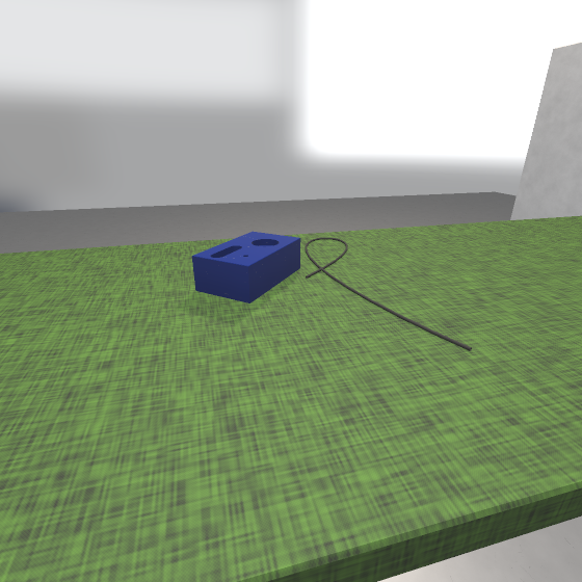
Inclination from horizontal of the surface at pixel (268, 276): 90 degrees
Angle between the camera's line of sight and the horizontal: 24 degrees
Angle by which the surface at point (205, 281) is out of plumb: 0 degrees
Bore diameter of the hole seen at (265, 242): 3.4 centimetres
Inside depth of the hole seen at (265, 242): 0.8 centimetres
